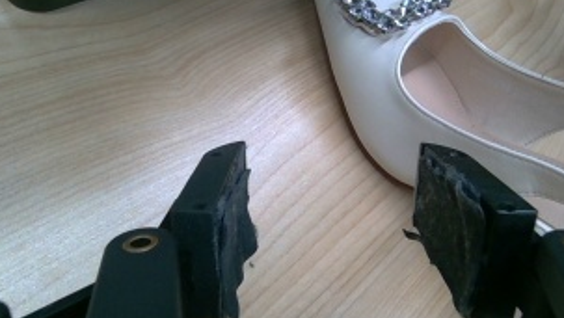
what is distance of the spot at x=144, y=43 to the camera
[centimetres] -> Somewhere near 18.3 centimetres.
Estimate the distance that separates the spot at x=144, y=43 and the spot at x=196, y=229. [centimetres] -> Looks like 13.4 centimetres.
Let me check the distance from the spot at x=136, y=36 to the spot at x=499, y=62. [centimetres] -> roughly 17.3 centimetres
